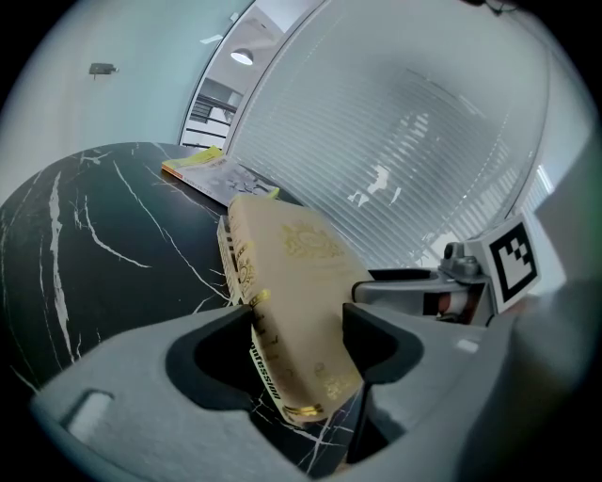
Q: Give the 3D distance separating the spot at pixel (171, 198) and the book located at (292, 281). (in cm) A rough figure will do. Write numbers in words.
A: twenty-six centimetres
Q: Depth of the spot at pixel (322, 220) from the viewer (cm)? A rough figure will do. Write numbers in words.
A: seventeen centimetres
